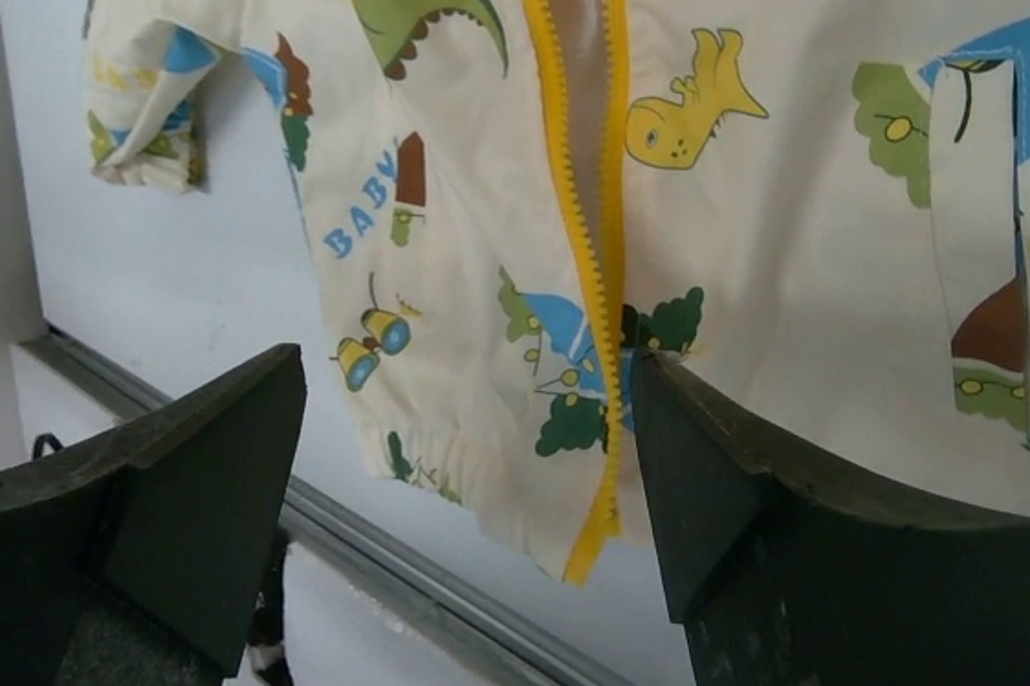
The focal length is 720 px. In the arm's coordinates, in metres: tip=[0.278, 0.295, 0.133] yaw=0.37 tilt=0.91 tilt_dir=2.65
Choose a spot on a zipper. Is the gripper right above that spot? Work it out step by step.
Zipper: at (600, 285)
Spot straight below the gripper: (679, 278)
Gap right in the image ≈ -0.021 m
Gap up in the image ≈ -0.004 m
Image right, in the arm's axes = (cos(yaw), sin(yaw)) = (cos(0.37), sin(0.37)) = (0.932, 0.362)
Image up, in the arm's axes = (-sin(yaw), cos(yaw)) = (-0.362, 0.932)
Move = gap right × image right + gap up × image up = -0.021 × (0.932, 0.362) + (-0.004) × (-0.362, 0.932) = (-0.018, -0.011) m
New position = tip + move = (0.278, 0.295) + (-0.018, -0.011) = (0.260, 0.284) m
Length of the move = √((-0.018)² + (-0.011)²) = 0.021 m
Lined up (within 0.02 m)? 0.021 ≥ 0.02, so no
